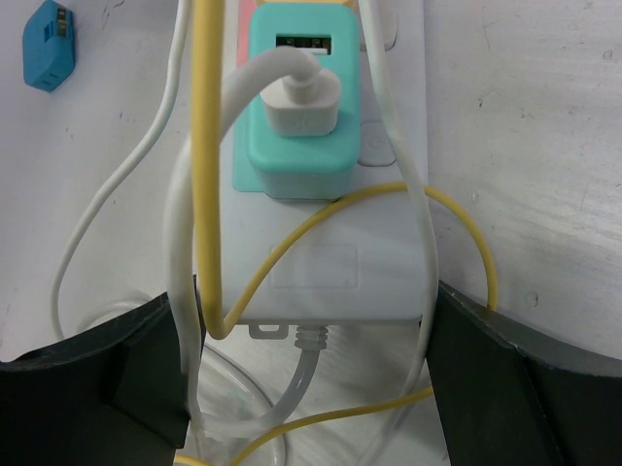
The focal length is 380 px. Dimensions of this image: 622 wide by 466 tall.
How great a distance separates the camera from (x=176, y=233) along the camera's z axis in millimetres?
68

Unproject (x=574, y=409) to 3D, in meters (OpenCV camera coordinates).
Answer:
(0.040, 0.027, 0.059)

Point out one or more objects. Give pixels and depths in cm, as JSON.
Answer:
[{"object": "teal plug", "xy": [299, 163], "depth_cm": 8.5}]

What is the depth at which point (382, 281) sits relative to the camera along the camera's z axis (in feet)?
0.38

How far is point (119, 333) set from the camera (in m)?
0.09

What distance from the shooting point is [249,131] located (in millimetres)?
87

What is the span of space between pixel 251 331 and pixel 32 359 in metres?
0.07

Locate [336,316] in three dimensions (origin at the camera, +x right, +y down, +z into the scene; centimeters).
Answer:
(0.5, 2.3, 11.6)

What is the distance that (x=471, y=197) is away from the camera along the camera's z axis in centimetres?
14.2

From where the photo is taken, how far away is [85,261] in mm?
282

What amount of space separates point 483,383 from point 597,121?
9.5 cm

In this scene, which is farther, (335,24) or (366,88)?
(366,88)

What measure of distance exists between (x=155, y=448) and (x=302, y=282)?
0.06 metres

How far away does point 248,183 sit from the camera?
11.5 centimetres

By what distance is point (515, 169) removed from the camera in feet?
0.44

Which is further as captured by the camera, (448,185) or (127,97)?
(127,97)

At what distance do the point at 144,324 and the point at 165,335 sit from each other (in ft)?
0.03

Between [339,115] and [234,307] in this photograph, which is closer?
[339,115]
